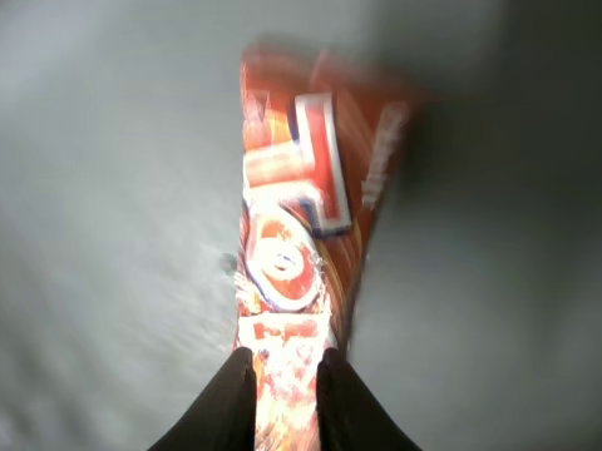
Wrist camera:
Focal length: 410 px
The photo places pixel (x=597, y=125) at a depth of 12.1 centimeters.
Pixel (x=42, y=412) is farther from the camera than pixel (x=585, y=421) by 4.5 centimeters.
Measured from the camera, the closer of pixel (x=266, y=41) and pixel (x=403, y=419) is pixel (x=266, y=41).
From the viewpoint of this photo, pixel (x=52, y=173) is 15.1 centimeters away.
From pixel (x=597, y=125) to pixel (x=585, y=421) it is 9.5 centimeters.
Pixel (x=133, y=332) is at a depth of 16.3 centimeters.
